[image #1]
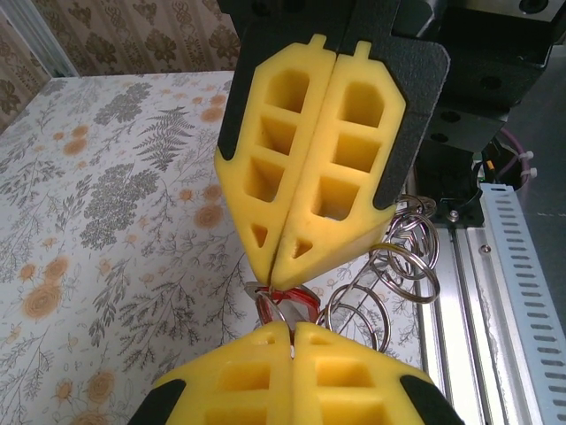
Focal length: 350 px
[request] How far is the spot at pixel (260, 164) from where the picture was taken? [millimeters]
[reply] About 93 mm.
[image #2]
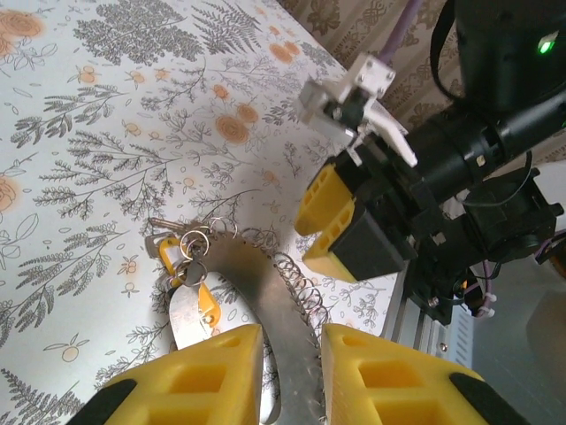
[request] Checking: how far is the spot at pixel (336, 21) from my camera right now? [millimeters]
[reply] About 651 mm.
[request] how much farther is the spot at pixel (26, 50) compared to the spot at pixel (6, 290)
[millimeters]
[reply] About 86 mm.
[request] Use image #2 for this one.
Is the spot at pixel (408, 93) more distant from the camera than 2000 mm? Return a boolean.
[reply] False
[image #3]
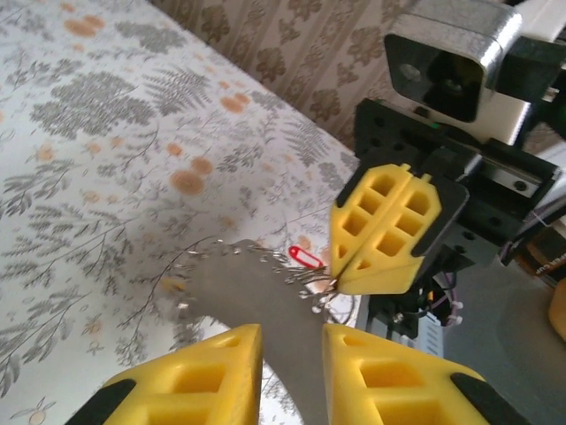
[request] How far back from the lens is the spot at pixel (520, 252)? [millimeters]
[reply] About 733 mm.
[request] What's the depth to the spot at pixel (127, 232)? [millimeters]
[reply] About 328 mm.
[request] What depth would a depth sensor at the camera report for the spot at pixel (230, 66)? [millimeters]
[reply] About 663 mm.
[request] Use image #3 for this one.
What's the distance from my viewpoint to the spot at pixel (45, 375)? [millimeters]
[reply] About 229 mm.
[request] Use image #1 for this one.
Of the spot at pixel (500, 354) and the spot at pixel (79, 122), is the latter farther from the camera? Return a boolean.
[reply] True
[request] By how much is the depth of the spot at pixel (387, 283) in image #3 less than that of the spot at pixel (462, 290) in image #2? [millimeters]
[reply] 311 mm.
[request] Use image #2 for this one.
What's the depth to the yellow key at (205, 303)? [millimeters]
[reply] About 259 mm.
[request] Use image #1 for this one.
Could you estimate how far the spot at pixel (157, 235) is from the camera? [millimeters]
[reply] About 450 mm.
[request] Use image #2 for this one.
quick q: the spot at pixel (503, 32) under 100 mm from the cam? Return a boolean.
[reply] False
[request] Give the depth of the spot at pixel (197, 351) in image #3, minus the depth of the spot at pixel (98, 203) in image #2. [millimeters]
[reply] -180 mm.
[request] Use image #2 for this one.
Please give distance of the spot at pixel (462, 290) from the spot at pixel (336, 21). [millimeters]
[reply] About 525 mm.
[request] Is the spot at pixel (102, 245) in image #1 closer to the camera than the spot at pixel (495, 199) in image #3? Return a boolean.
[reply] False
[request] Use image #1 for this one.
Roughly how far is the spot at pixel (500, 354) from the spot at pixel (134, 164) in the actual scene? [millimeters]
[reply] About 534 mm.
